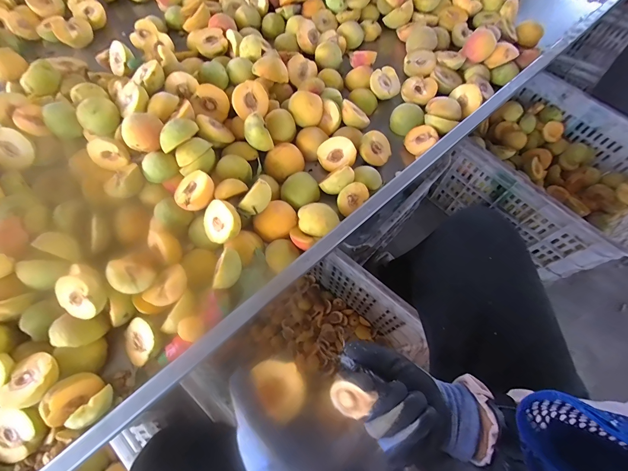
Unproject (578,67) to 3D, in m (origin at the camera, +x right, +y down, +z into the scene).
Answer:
(0.880, -0.560, 1.034)

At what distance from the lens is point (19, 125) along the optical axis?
18.70 inches

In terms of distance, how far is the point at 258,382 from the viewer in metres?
0.326

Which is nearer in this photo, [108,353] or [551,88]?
[108,353]

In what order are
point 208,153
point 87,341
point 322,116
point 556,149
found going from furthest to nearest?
point 556,149 > point 322,116 > point 208,153 > point 87,341

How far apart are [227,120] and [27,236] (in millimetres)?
347

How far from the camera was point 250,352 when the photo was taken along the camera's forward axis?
79.5cm

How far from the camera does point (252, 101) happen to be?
1.735 ft

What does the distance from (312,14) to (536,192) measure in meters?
0.663

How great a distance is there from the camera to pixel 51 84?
57.7 centimetres

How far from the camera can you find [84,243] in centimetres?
46.0

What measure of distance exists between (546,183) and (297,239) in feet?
2.847

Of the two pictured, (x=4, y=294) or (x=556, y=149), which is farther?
(x=556, y=149)

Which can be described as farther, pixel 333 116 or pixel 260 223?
pixel 333 116

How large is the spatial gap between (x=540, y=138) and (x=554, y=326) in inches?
30.87

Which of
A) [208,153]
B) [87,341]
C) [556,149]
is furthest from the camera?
[556,149]

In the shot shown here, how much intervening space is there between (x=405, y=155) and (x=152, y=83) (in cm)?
47.2

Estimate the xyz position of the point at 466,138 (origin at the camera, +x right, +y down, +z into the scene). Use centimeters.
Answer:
(38.5, -24.5, 78.4)

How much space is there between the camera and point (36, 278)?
428 mm

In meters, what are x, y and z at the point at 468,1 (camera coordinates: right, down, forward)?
(0.386, -0.585, 0.776)

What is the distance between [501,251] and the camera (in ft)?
1.425

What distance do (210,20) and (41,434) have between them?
0.791 metres

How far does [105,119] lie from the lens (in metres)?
0.504
